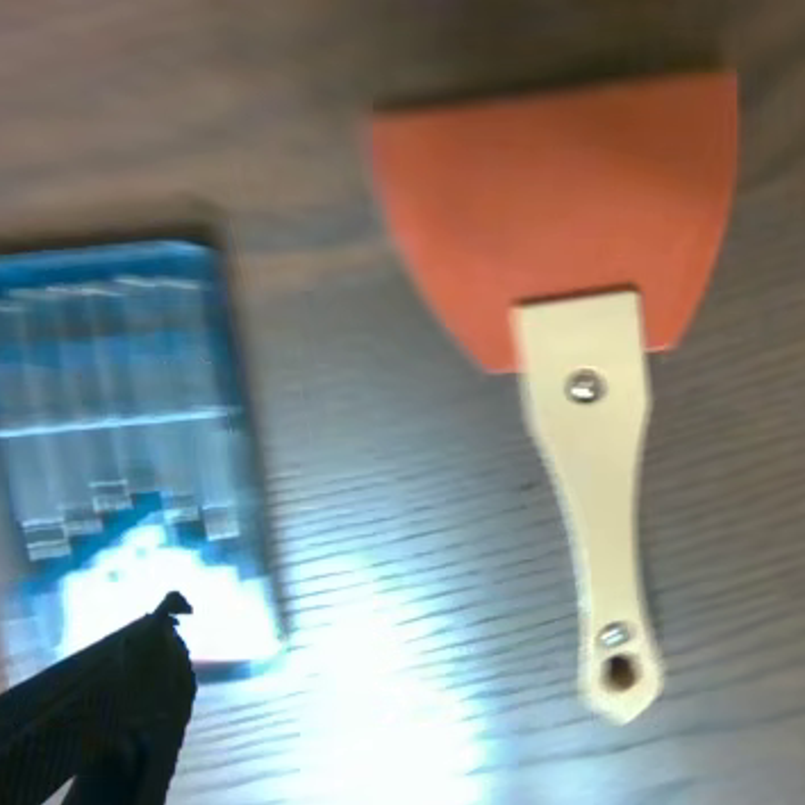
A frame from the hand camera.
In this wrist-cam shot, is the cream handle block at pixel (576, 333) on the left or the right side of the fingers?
right

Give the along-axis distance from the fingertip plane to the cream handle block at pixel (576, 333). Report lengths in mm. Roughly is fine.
119

